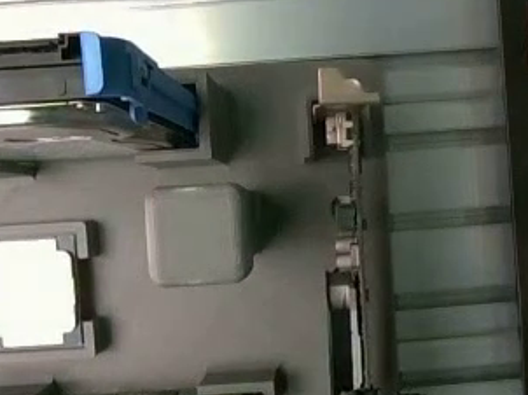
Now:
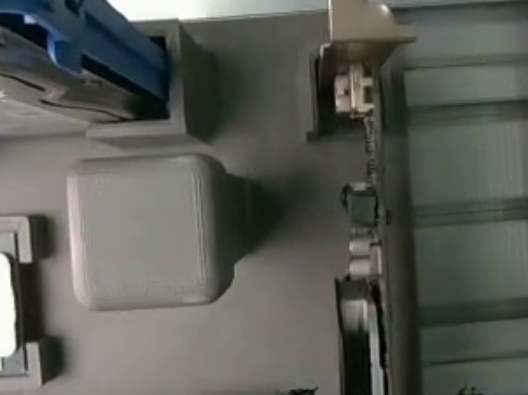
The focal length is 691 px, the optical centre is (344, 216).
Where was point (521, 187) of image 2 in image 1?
[477, 199]
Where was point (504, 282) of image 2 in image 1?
[463, 274]
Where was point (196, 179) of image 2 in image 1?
[230, 203]
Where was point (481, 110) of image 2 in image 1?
[444, 137]
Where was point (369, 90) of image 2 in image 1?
[350, 130]
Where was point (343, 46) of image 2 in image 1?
[329, 105]
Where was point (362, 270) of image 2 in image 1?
[346, 263]
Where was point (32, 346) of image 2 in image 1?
[87, 324]
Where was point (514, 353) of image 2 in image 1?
[471, 332]
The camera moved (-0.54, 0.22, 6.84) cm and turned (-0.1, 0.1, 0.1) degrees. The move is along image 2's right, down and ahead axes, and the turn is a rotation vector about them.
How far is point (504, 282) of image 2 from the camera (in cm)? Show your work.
Same point in image 1: (463, 274)
Lens distortion: small
Corrected for the turn = (463, 274) rotated by (0.1, -0.1, -0.1) degrees = (462, 273)
Disparity in x = 462 - 504 = -42 px
Pixels from centre = 462 - 344 = 118 px
Depth = (focal length * move right - pixels from centre * move ahead) / disparity = (691 * (-0.54) - 118 * 6.84) / (-42) = (-373.14 - 807.12) / (-42) = -1180.26 / (-42) = 28.1 cm
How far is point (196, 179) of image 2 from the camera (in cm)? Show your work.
Same point in image 1: (230, 203)
Lens distortion: small
Corrected for the turn = (230, 203) rotated by (0.1, -0.1, -0.1) degrees = (229, 202)
Disparity in x = 229 - 196 = 33 px
Pixels from centre = 229 - 344 = -115 px
Depth = (focal length * move right - pixels from centre * move ahead) / disparity = (691 * (-0.54) - (-115) * 6.84) / 33 = (-373.14 - (-786.6)) / 33 = 413.46 / 33 = 12.5 cm
